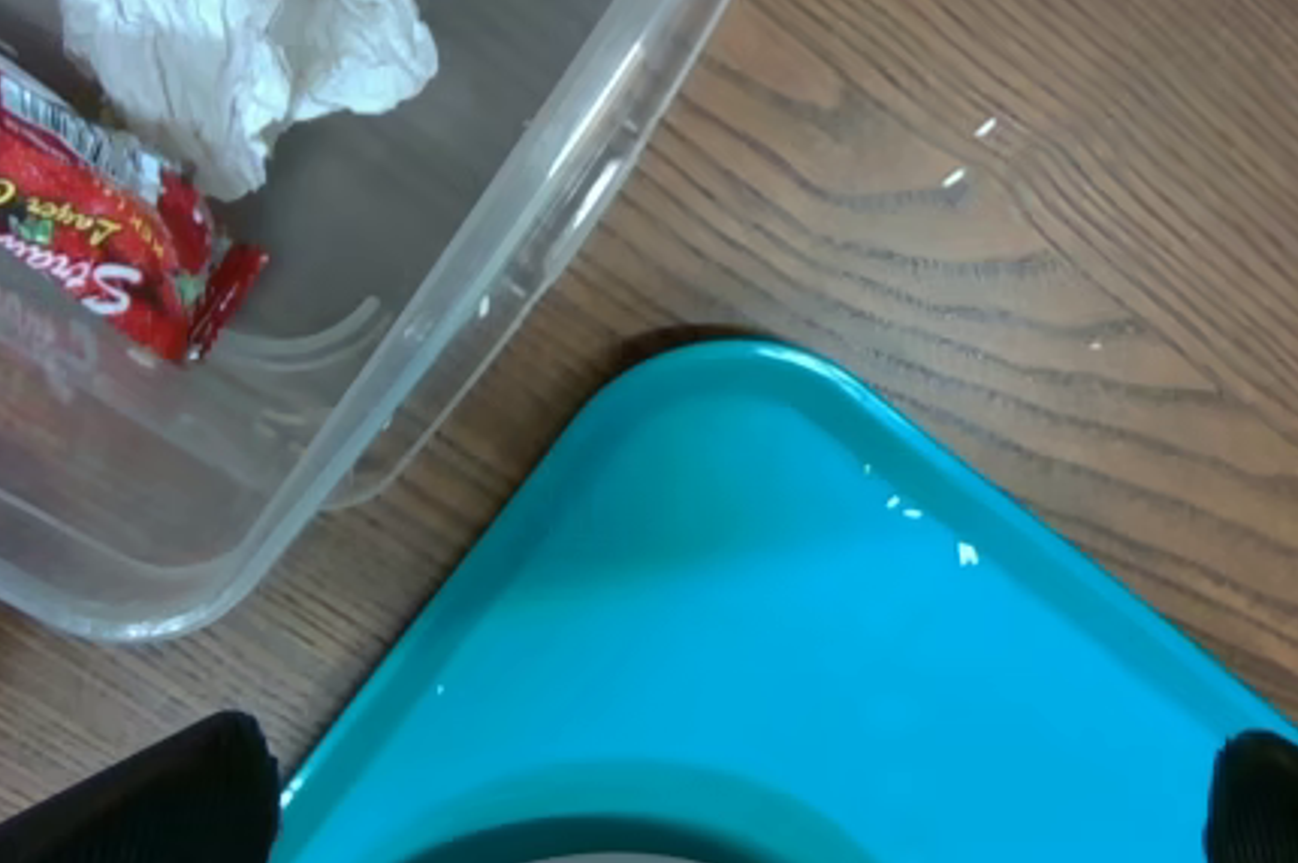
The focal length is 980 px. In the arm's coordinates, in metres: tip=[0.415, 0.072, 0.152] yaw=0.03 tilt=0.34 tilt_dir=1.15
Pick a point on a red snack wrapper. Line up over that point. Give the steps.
Red snack wrapper: at (61, 188)
Where the gripper would land: (647, 466)
Error right in the image ~ -0.117 m
Error up in the image ~ 0.064 m
Image right, in the arm's axes = (cos(yaw), sin(yaw)) = (cos(0.03), sin(0.03)) = (1.000, 0.030)
Image up, in the arm's axes = (-sin(yaw), cos(yaw)) = (-0.030, 1.000)
Move = error right * image right + error up * image up = -0.117 * (1.000, 0.030) + 0.064 * (-0.030, 1.000) = (-0.119, 0.060) m
New position = tip + move = (0.415, 0.072) + (-0.119, 0.060) = (0.296, 0.132) m
Distance to move = sqrt((-0.119)**2 + 0.060**2) = 0.133 m
Already lined up (within 0.02 m)? 0.133 >= 0.02, so no
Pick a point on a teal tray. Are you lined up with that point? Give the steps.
Teal tray: at (765, 662)
Where the gripper would land: (647, 466)
Error right in the image ~ 0.031 m
Error up in the image ~ -0.053 m
Image right, in the arm's axes = (cos(yaw), sin(yaw)) = (cos(0.03), sin(0.03)) = (1.000, 0.030)
Image up, in the arm's axes = (-sin(yaw), cos(yaw)) = (-0.030, 1.000)
Move = error right * image right + error up * image up = 0.031 * (1.000, 0.030) + (-0.053) * (-0.030, 1.000) = (0.033, -0.052) m
New position = tip + move = (0.415, 0.072) + (0.033, -0.052) = (0.448, 0.020) m
Distance to move = sqrt(0.033**2 + (-0.052)**2) = 0.062 m
Lined up (within 0.02 m)? 0.062 >= 0.02, so no
